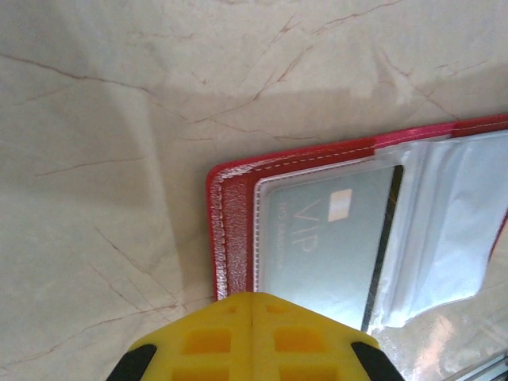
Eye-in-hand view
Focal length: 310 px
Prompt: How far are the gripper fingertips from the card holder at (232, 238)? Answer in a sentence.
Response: The card holder at (232, 238) is located 2.2 cm from the end effector's fingertips.

